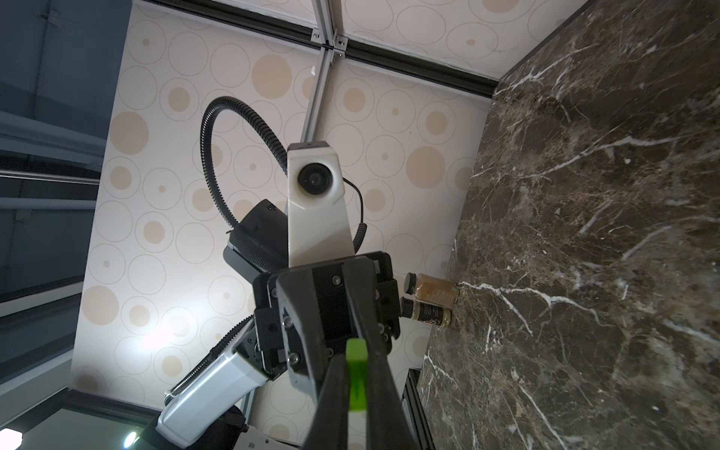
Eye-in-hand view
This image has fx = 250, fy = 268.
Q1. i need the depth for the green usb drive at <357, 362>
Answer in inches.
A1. ~3.4in

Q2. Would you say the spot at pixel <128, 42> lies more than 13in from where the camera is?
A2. Yes

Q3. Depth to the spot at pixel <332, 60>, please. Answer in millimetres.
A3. ~635mm

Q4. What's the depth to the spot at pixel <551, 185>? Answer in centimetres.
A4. ~33.6cm

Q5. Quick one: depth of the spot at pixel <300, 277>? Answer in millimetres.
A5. ~157mm

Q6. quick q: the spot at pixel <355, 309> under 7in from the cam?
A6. Yes

